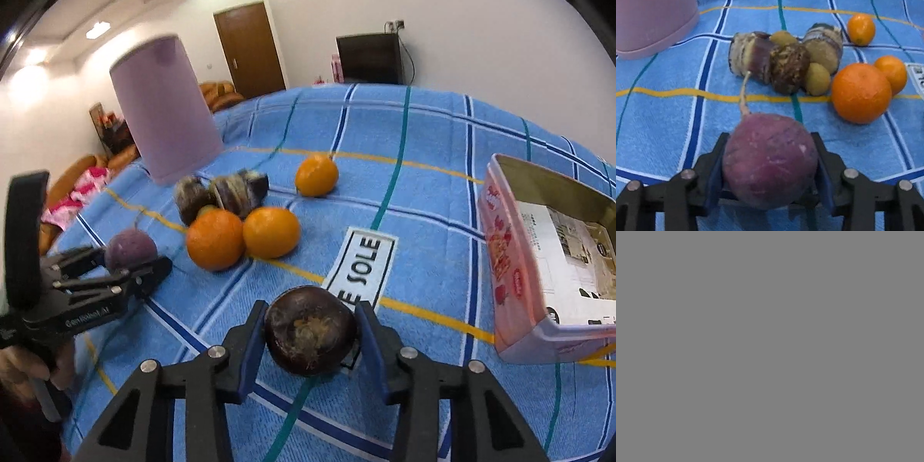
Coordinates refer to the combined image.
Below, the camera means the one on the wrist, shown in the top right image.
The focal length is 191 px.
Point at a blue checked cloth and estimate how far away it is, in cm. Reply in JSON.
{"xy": [649, 125], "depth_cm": 12.9}
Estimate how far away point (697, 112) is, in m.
0.14
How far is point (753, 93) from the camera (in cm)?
15.2
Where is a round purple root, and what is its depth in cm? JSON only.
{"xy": [770, 161], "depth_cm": 7.1}
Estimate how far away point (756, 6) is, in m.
0.25
